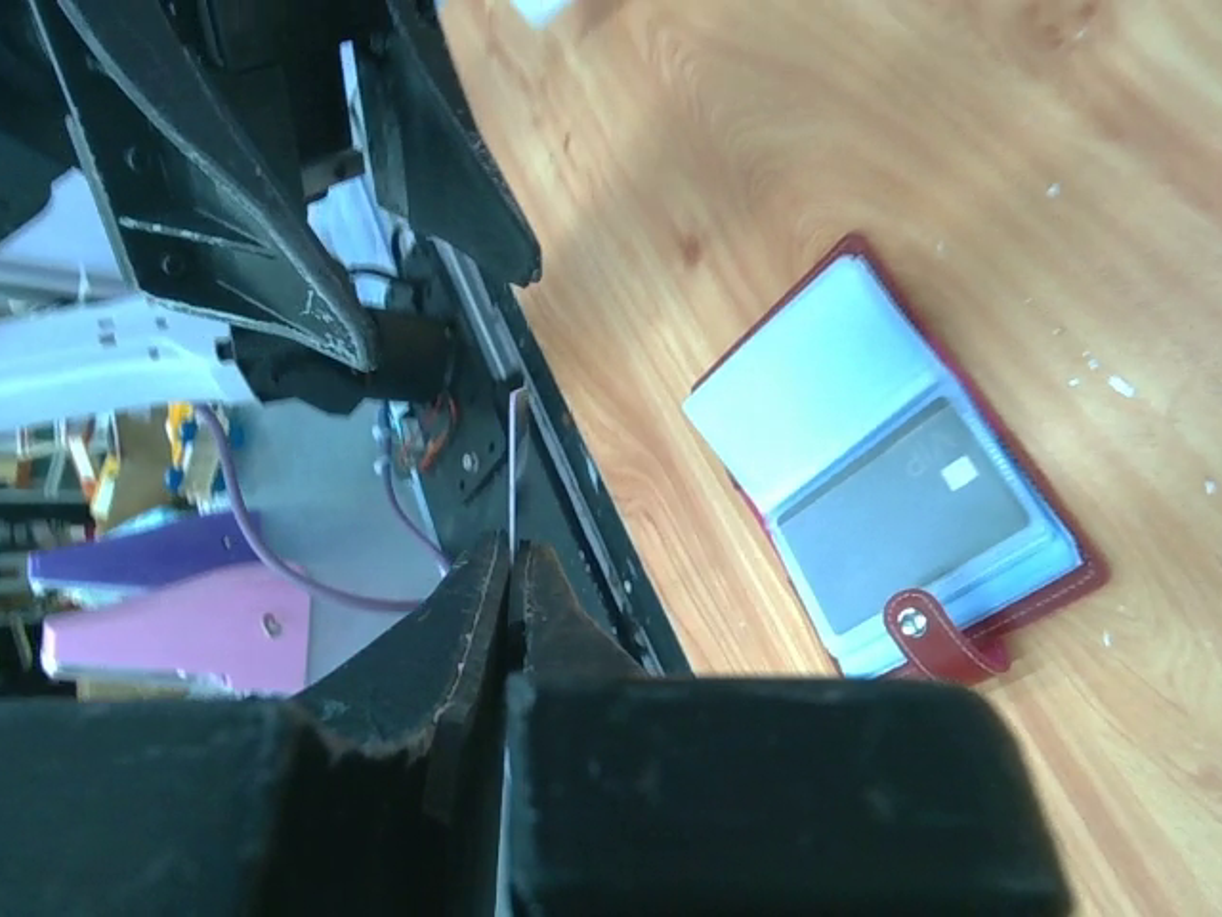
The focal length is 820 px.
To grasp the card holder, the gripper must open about 3.8 in.
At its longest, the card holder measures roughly 6.1 in.
